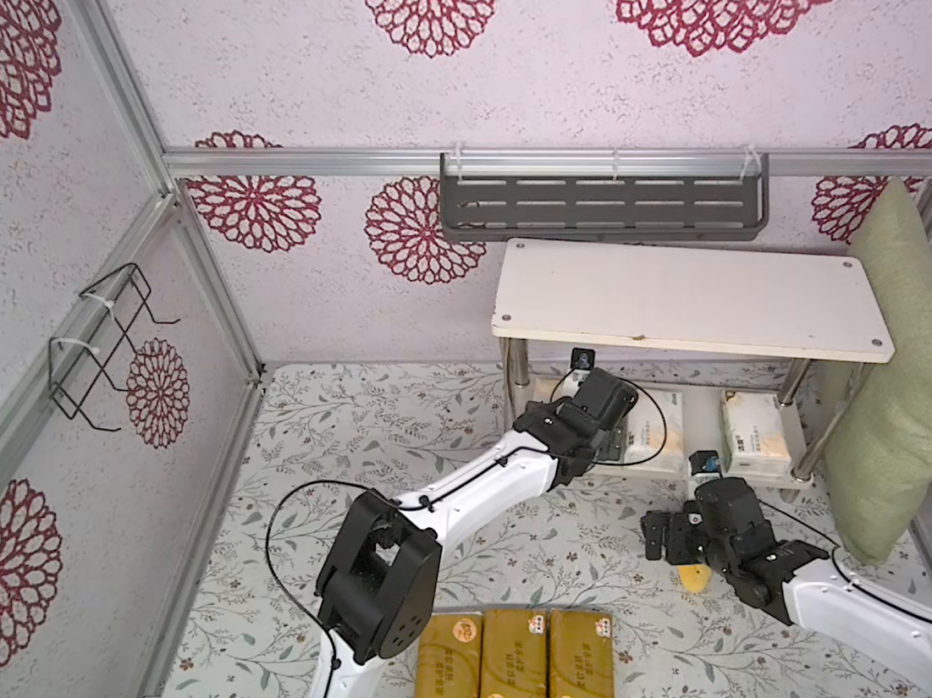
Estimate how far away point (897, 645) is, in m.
0.52
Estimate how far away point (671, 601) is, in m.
0.93
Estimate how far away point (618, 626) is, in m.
0.91
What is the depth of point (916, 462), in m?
0.80
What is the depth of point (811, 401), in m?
1.19
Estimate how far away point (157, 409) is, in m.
0.97
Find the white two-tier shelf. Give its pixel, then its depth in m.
(756, 303), 0.838 m
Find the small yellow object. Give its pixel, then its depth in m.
(695, 579), 0.929 m
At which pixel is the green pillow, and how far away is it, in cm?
(900, 420), 77.5 cm
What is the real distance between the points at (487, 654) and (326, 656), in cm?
27.7
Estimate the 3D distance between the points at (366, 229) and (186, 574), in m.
0.63
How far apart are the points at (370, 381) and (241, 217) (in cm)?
35.7
